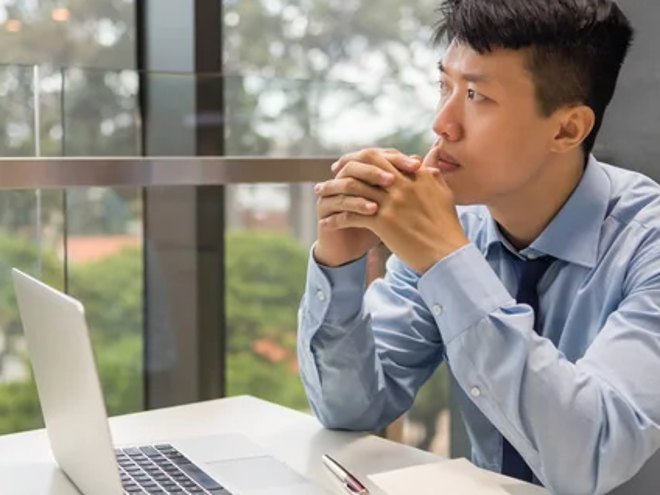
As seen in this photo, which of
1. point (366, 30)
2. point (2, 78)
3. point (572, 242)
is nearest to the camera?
point (572, 242)

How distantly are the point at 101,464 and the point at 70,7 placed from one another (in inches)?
85.4

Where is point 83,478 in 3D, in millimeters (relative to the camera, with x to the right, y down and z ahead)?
(-258, 241, 1096)

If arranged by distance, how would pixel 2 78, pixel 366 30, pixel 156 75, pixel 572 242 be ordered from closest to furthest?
pixel 572 242, pixel 2 78, pixel 156 75, pixel 366 30

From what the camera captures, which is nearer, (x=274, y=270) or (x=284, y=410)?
(x=284, y=410)

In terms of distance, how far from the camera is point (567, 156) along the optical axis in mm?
1439

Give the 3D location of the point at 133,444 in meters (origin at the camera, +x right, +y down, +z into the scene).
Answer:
(-0.25, 0.25, 1.31)

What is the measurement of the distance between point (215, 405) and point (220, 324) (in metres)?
1.50

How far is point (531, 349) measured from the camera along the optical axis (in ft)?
3.78

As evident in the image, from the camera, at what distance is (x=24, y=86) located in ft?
7.24

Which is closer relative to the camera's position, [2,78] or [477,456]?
[477,456]

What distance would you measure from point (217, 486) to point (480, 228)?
61cm

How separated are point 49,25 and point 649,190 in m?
1.96

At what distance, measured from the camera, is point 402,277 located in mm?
1578

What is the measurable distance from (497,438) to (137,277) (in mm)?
1718

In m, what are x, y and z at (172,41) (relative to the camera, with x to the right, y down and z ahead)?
(-0.45, -0.58, 2.99)

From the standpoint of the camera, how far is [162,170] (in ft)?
6.24

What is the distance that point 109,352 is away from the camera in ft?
9.42

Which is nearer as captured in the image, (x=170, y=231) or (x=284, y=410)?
(x=284, y=410)

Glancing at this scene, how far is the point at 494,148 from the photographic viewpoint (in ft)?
4.51

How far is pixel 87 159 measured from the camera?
1795 mm

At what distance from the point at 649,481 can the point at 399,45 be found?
8.81ft

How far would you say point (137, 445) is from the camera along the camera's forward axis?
1.29 meters
